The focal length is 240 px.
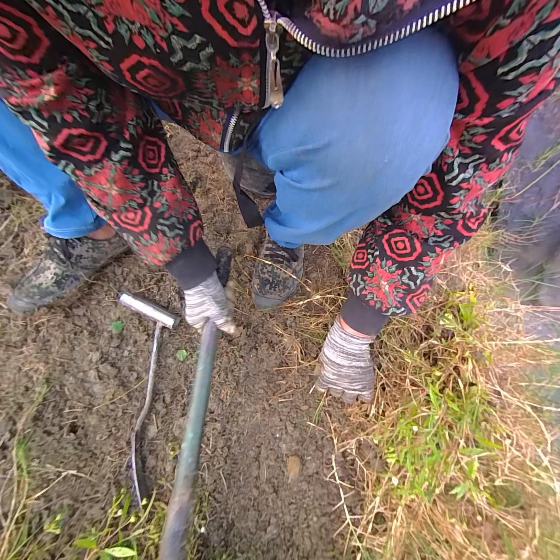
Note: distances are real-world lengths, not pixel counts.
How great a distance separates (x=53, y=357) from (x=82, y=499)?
0.229 m

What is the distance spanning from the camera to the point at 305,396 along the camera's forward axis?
42.3 cm

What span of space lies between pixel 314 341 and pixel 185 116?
15.91 inches

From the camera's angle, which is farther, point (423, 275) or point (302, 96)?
point (423, 275)

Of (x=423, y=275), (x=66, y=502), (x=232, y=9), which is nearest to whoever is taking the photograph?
(x=232, y=9)

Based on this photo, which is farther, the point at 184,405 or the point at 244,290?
the point at 244,290

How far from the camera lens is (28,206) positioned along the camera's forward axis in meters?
0.543

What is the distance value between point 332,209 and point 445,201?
0.109 meters

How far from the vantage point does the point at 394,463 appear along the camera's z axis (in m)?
0.352

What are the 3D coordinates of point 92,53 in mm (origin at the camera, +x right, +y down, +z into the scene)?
(-137, -166, 175)

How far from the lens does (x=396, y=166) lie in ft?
0.551

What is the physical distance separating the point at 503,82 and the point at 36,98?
1.142 feet

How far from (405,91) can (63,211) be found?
19.34 inches

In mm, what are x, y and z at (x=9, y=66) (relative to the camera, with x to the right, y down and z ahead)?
(-208, -165, 184)

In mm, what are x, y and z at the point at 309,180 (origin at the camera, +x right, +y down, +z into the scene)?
(25, -87, 209)

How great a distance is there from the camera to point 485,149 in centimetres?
18.7

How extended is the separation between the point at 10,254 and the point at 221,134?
541 millimetres

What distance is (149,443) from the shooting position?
0.400 m

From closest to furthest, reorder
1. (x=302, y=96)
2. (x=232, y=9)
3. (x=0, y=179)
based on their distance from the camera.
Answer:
(x=232, y=9)
(x=302, y=96)
(x=0, y=179)

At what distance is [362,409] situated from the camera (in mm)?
393

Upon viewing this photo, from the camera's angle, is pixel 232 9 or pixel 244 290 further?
pixel 244 290

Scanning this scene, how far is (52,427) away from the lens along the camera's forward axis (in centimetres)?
39.5

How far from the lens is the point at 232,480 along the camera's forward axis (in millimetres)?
395
